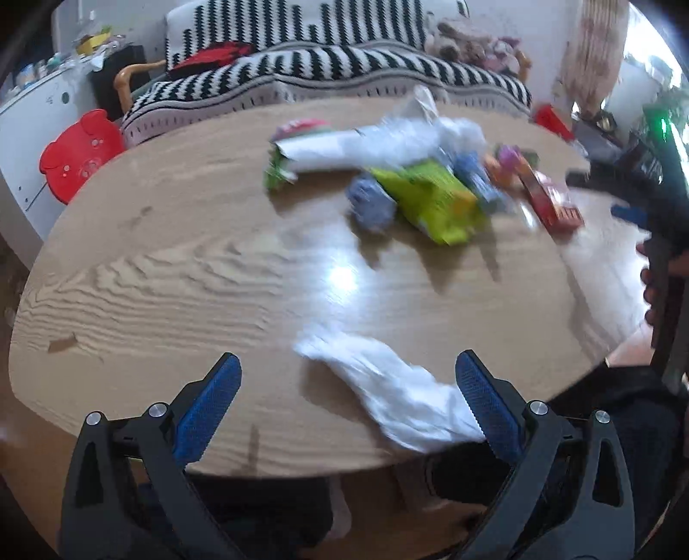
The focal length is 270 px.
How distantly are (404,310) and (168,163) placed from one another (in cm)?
38.3

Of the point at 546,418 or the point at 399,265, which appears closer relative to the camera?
the point at 546,418

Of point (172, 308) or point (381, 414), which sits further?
point (172, 308)

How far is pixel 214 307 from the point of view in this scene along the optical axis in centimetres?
17.3

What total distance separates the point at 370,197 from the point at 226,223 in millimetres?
133

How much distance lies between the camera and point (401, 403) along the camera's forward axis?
129 mm

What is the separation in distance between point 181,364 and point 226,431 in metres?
0.06

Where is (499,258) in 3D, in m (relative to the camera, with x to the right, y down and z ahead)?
(0.134, -0.019, 0.203)

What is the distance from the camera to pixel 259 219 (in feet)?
0.74

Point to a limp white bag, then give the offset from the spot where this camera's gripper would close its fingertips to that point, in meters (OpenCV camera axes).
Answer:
[400, 391], offset (0.030, 0.025, 0.000)

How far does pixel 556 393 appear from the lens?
13.4 centimetres

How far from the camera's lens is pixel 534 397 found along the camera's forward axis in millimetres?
135

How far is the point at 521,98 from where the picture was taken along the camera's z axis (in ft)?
2.41

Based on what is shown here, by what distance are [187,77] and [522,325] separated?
3.834ft

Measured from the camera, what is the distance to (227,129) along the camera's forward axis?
35.4 centimetres

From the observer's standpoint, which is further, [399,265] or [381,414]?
[399,265]

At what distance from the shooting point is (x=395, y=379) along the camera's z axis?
0.14 m

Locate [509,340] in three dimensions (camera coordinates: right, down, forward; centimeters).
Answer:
(11.7, 4.4, 16.0)
